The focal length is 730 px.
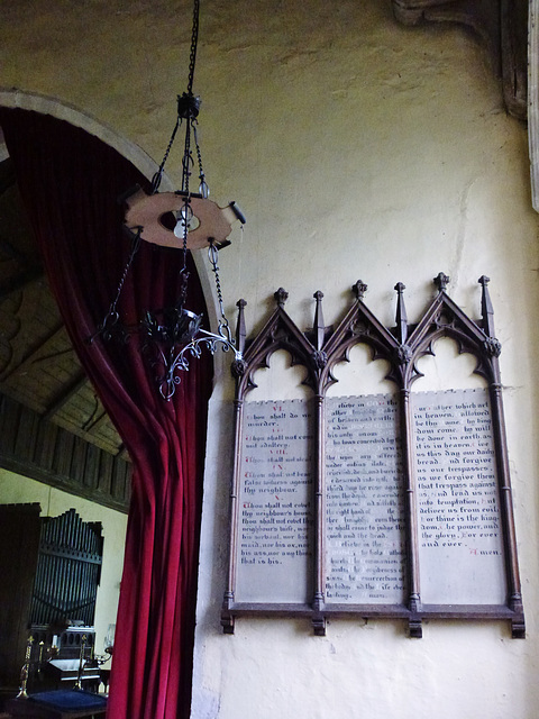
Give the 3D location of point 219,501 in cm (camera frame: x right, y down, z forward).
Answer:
(-22, 63, 321)

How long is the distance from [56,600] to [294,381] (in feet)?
18.6

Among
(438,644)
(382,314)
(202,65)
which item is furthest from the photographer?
(202,65)

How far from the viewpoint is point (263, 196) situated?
364 centimetres

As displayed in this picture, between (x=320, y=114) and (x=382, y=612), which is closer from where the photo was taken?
(x=382, y=612)

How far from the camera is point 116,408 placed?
3482 mm

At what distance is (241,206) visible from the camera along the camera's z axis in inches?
144

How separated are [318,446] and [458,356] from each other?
28.3 inches

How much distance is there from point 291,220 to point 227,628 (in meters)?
1.89

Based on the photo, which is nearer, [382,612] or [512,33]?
[382,612]

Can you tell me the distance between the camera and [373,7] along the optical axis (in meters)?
3.86

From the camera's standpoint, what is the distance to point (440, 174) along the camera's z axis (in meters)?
3.45

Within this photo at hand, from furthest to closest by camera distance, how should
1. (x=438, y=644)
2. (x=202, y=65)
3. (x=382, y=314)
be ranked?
(x=202, y=65)
(x=382, y=314)
(x=438, y=644)

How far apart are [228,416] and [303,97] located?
172cm

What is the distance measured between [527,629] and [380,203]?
196 cm

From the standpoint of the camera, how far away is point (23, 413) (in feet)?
23.6

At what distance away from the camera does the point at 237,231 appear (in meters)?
3.62

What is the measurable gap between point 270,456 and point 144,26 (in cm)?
261

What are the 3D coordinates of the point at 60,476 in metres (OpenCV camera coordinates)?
(-2.20, 1.23, 7.67)

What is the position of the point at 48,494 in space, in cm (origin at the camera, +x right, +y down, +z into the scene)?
(-246, 151, 814)

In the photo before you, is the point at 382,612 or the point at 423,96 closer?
the point at 382,612

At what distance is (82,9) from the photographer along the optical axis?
4281 mm

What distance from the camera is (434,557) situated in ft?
9.40
